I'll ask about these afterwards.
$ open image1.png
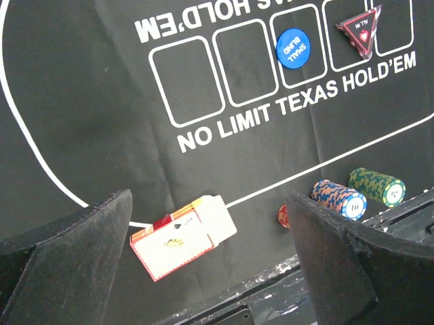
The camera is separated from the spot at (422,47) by 0.41 m.
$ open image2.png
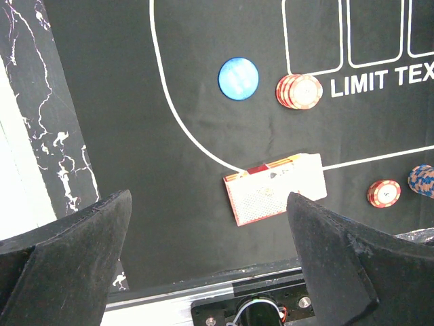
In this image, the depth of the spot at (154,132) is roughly 0.33 m.
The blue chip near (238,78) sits 0.32 m from the camera.
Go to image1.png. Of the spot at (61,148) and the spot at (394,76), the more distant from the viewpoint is the spot at (394,76).
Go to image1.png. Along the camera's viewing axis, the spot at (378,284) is 0.07 m out.
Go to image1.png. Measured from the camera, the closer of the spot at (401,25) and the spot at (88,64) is the spot at (88,64).
